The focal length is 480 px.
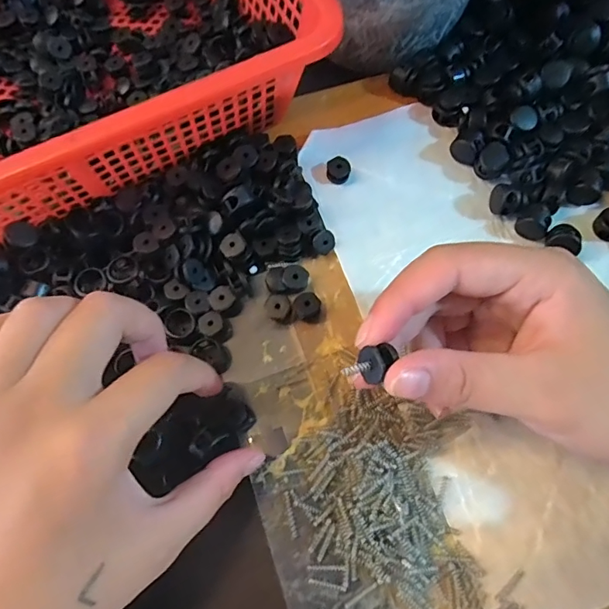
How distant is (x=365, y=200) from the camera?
10.90 inches

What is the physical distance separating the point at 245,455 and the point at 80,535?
0.249ft

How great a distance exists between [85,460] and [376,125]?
0.790ft

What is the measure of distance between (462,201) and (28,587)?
26.1cm

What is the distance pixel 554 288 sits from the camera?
0.17 meters

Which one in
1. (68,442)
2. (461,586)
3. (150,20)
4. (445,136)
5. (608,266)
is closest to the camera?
(68,442)

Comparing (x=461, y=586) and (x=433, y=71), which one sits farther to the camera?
(x=433, y=71)

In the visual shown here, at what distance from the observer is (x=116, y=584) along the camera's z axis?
0.536 ft

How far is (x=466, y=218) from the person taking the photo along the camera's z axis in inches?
10.66

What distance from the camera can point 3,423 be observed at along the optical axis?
0.15 metres

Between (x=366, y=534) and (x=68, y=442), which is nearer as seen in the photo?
(x=68, y=442)

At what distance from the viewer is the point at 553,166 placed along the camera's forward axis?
10.29 inches

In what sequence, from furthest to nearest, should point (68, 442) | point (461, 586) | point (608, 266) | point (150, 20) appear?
point (150, 20)
point (608, 266)
point (461, 586)
point (68, 442)

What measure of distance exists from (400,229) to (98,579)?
21.3cm

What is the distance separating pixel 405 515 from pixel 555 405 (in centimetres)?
8.5

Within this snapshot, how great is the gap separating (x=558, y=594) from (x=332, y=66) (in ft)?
1.03

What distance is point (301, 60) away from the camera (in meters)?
0.24

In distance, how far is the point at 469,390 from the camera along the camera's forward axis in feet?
0.52

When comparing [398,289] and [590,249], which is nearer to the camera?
[398,289]

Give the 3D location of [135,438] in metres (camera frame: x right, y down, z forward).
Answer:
(-0.060, 0.047, 0.170)

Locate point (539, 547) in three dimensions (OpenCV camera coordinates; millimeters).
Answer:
(102, 106, 208)

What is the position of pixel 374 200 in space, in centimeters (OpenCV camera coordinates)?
(4.1, -6.0, 27.8)

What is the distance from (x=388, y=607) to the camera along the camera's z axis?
0.20 metres
